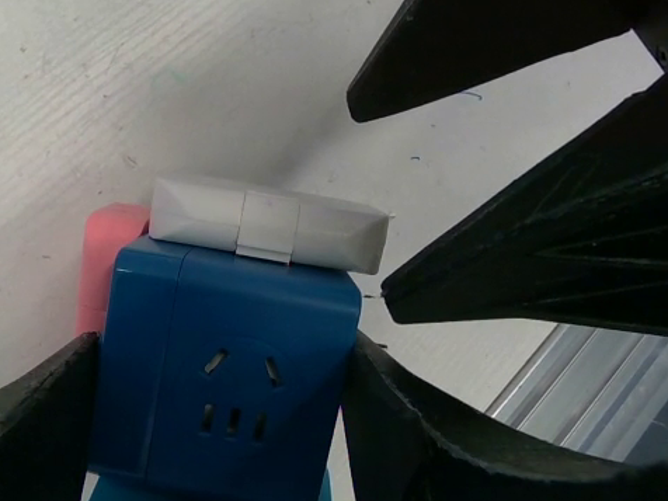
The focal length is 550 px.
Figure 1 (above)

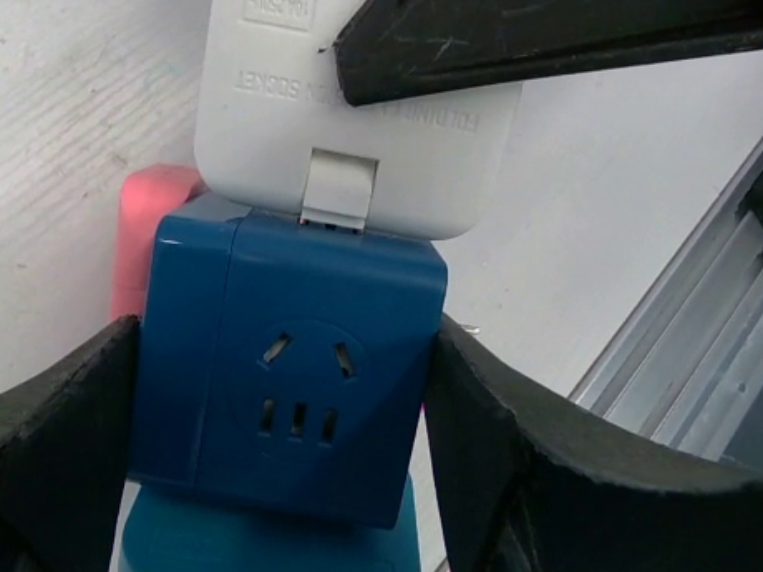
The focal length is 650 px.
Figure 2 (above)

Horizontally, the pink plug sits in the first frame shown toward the left.
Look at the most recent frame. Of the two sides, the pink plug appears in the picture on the left.
